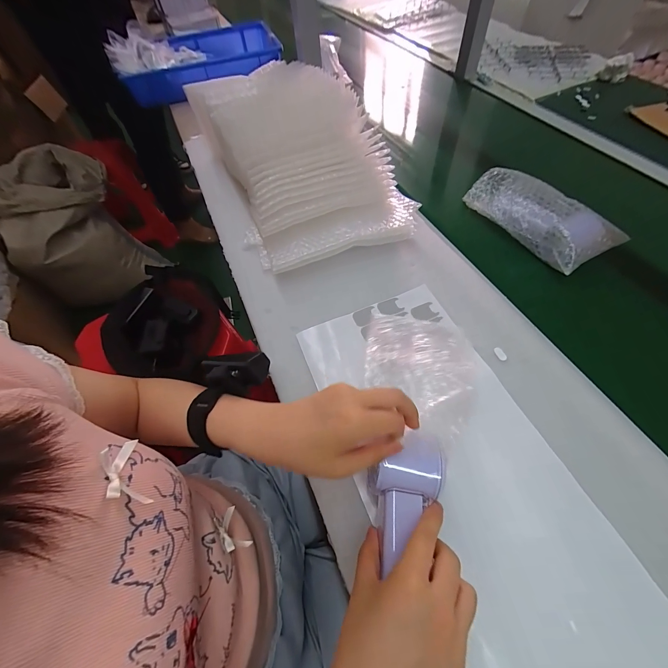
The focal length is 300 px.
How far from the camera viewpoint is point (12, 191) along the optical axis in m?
1.100

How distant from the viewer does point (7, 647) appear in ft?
0.397

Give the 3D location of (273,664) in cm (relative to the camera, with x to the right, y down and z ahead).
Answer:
(-6.4, 35.3, 31.8)

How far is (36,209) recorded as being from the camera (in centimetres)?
107.4

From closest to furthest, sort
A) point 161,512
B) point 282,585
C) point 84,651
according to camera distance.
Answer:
point 84,651, point 161,512, point 282,585

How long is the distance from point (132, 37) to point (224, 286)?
105.0 centimetres

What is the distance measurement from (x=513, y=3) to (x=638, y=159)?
1.008 metres

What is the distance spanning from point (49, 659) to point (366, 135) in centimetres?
59.3

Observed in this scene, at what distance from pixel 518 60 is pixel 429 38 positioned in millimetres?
347

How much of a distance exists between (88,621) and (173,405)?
0.183 m

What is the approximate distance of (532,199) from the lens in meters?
0.435

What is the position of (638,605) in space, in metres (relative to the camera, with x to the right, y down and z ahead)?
(0.245, 0.218, 0.239)

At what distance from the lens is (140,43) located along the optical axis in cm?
78.6

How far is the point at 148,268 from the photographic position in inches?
28.00

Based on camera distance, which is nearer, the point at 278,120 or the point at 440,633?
the point at 440,633

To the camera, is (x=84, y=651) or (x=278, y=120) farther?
(x=278, y=120)

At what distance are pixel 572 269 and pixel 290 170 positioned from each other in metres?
0.411

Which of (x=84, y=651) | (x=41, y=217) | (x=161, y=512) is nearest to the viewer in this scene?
(x=84, y=651)

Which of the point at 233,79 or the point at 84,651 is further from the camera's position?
the point at 233,79

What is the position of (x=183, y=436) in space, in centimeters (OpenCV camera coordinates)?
(-15.4, 10.5, 30.8)

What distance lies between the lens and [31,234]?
1.078 meters

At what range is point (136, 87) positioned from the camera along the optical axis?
0.800m

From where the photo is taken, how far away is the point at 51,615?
0.137 m
